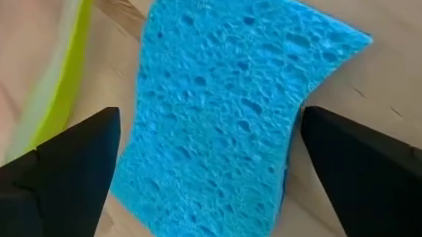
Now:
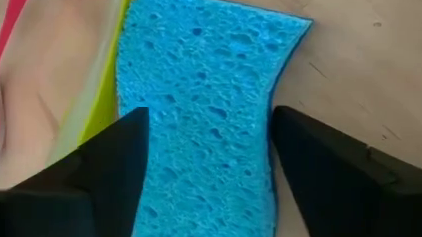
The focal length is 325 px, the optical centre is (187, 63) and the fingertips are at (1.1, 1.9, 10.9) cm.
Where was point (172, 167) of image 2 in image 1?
[187, 148]
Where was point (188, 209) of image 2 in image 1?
[196, 190]
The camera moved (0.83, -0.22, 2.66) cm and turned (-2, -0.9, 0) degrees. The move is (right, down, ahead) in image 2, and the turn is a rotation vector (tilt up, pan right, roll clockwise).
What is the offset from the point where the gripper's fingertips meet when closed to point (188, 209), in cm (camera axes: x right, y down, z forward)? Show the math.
Same point in image 1: (196, 190)
Lens distortion: small
Without the rotation = (196, 190) rotated by (2, 0.9, 0) degrees = (201, 177)
Parallax in y = 177 - 209 = -32 px
Pixels from centre = 177 - 63 = 114 px
Depth = (focal length × move down - pixels from centre × move ahead) / parallax = (325 × (-0.22) - 114 × 2.66) / (-32) = (-71.5 - 303.24) / (-32) = -374.74 / (-32) = 11.7 cm
Right of the camera = (x - centre x) × depth / focal length = (188 - 187) × 11.7 / 325 = 0.0 cm
Down from the camera = (y - centre y) × depth / focal length = (209 - 63) × 11.7 / 325 = 5.3 cm
From the fingertips = (right, down, depth) - fingertips = (0.0, 5.3, 11.7) - (1.1, 1.9, 10.9) = (-1.1, 3.4, 0.8) cm
Between the fingers? no
